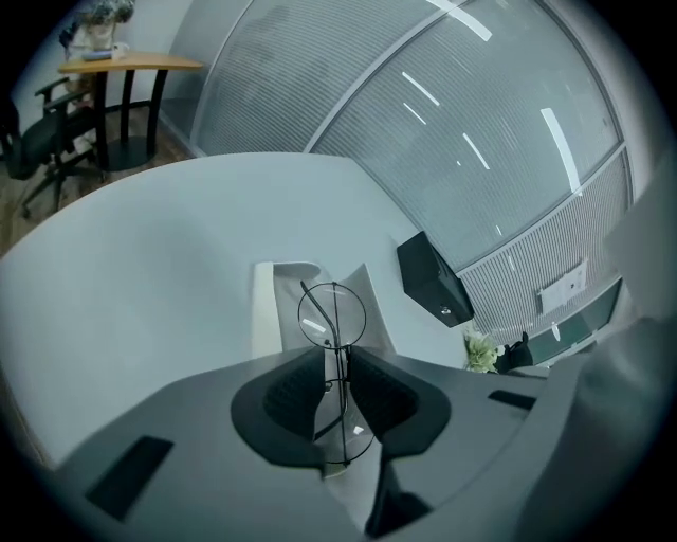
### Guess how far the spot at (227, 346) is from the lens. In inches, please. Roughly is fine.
4 inches

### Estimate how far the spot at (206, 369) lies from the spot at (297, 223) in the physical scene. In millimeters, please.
187 millimeters

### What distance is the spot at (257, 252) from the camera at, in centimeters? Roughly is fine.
15 centimeters

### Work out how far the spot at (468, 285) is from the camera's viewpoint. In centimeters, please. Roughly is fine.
92 centimeters

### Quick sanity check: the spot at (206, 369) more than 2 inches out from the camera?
Yep

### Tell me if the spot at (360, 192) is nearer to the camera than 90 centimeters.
Yep

